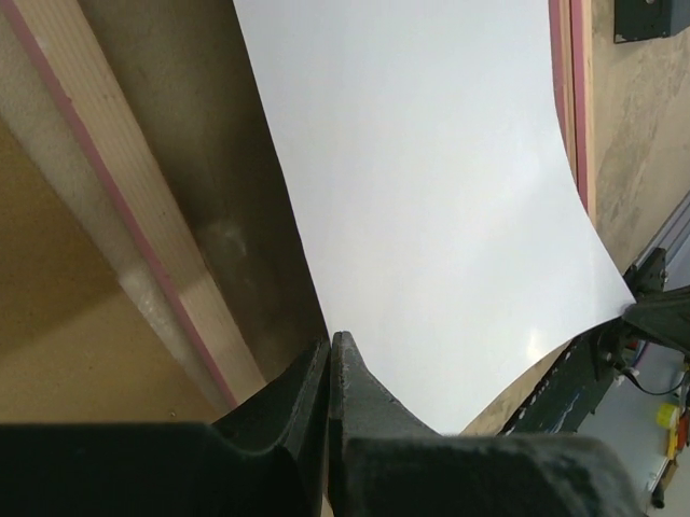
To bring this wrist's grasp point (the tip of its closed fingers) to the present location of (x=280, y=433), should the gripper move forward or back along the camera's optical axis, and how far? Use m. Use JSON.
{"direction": "back", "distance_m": 0.078}

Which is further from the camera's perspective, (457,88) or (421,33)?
(457,88)

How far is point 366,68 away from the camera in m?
0.228

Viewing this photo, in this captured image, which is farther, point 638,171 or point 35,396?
point 638,171

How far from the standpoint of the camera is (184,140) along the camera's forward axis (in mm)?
176

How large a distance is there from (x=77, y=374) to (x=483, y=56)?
270mm

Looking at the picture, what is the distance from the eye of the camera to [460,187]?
293 millimetres

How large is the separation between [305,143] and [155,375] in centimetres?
11.7

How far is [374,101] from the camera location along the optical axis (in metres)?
0.236

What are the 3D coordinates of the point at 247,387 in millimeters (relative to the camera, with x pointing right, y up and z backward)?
(-41, -55, -197)

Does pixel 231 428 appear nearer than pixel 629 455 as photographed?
Yes

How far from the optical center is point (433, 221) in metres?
0.284

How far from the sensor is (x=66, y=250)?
156 millimetres

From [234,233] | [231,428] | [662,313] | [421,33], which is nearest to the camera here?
[231,428]

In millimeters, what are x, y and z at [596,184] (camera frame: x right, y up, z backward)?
(240, 70, -433)

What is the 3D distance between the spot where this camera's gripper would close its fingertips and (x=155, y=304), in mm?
76

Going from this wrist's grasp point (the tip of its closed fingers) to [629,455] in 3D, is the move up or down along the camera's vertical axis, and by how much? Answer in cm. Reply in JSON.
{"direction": "down", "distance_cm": 27.8}

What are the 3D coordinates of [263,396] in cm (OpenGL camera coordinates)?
(-1.6, -2.7, -9.1)

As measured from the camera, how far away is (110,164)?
0.478 ft

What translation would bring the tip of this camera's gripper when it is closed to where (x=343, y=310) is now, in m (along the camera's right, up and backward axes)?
(0.003, -0.001, -0.099)

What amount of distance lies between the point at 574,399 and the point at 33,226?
513mm

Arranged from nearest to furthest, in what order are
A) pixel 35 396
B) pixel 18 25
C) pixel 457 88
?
pixel 18 25 < pixel 35 396 < pixel 457 88

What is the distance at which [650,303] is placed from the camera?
33.3 cm

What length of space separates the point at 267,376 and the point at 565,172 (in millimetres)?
289

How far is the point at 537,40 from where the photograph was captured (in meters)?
0.311

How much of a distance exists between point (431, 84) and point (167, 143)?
0.506 ft

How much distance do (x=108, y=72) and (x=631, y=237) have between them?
0.561m
